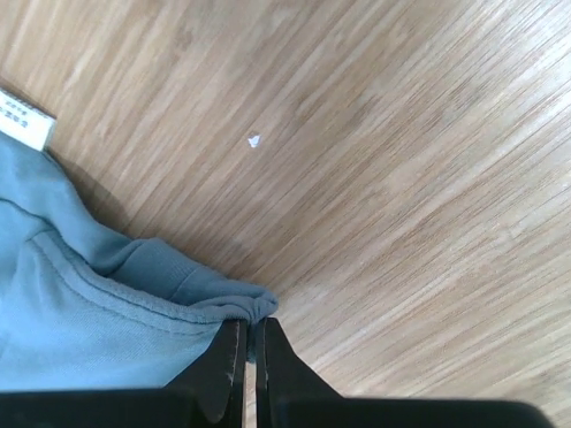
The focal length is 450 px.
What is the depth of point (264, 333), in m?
0.126
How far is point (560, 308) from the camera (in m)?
0.138
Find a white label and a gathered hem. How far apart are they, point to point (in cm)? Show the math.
White label: at (13, 113), depth ≈ 15.3 cm
Gathered hem: at (227, 299), depth ≈ 15.5 cm
Offset in the image plane ≈ 9.8 cm
Depth offset = 15.5 - 15.3 = 0.2 cm
Total distance = sqrt(offset in the image plane^2 + depth offset^2) = sqrt(9.8^2 + 0.2^2) = 9.8 cm
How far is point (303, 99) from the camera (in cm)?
13.1
